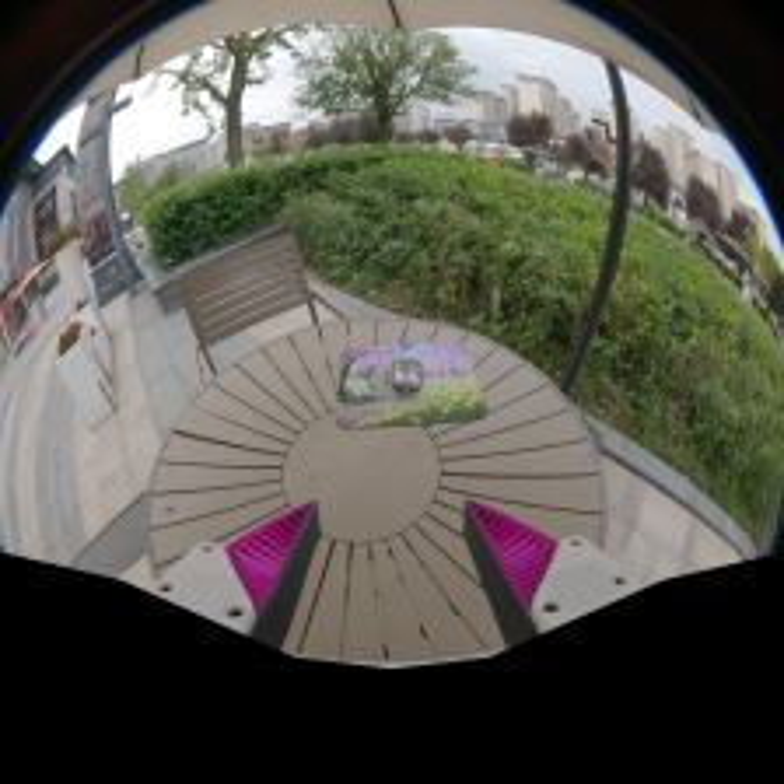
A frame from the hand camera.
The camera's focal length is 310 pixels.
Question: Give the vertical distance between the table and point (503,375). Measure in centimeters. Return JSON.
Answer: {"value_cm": 0.0}

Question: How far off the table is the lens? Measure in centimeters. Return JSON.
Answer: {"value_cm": 42.1}

